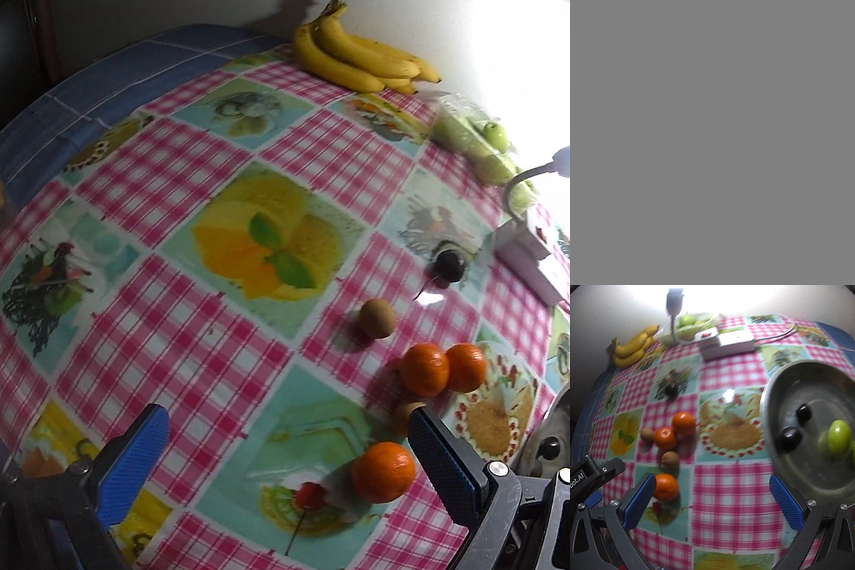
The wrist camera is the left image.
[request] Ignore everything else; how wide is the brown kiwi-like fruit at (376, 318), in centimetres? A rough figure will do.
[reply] Approximately 3 cm.
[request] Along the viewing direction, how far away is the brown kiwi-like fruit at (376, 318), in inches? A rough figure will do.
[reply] It's about 7 in away.
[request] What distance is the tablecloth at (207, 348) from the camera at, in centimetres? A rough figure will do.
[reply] It's roughly 17 cm from the lens.
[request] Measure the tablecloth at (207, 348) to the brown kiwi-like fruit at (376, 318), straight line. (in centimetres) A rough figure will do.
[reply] Just about 11 cm.
